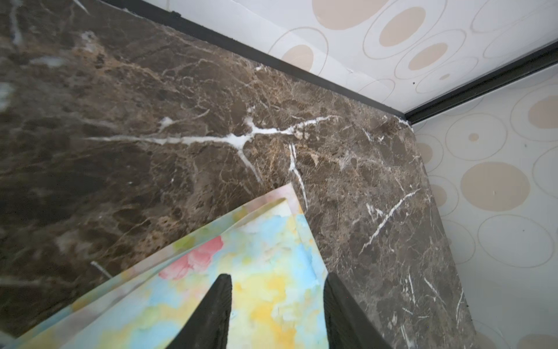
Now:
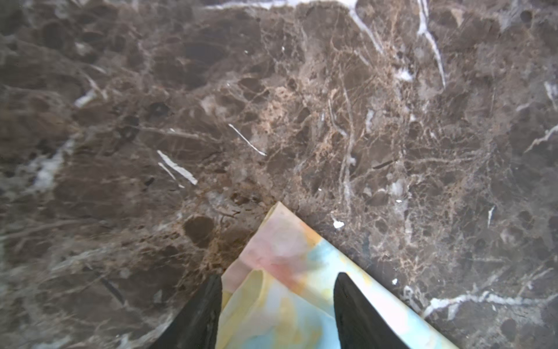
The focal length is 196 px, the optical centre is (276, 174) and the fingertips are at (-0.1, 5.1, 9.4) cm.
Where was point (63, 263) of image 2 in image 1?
out of view
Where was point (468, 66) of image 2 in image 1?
[322, 193]
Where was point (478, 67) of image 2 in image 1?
[328, 194]
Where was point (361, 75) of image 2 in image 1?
[243, 202]
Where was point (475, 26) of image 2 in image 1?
[325, 166]
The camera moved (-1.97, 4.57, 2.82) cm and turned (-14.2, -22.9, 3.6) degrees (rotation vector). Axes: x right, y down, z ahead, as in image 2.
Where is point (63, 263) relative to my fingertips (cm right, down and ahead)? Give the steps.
Match in image 1: out of view, so can't triangulate
Depth ~ 9.6 cm
Right of the camera ~ -10.5 cm
Down from the camera ~ 4.1 cm
Offset = (right, down, depth) - fingertips = (-10.5, 4.1, 9.6) - (-0.1, 5.1, 9.4) = (-10.4, -1.0, 0.2) cm
Between the fingers? no
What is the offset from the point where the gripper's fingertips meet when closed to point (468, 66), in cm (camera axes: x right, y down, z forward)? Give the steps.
Match in image 1: (322, 193)
Lens distortion: small, but non-square pixels can throw off triangulation
Depth ~ 16.2 cm
Right of the camera ~ 15.9 cm
Down from the camera ~ -8.4 cm
Offset = (right, down, depth) - fingertips = (15.9, -8.4, 16.2) - (-0.1, 5.1, 9.4) = (16.0, -13.5, 6.8) cm
Between the fingers? no
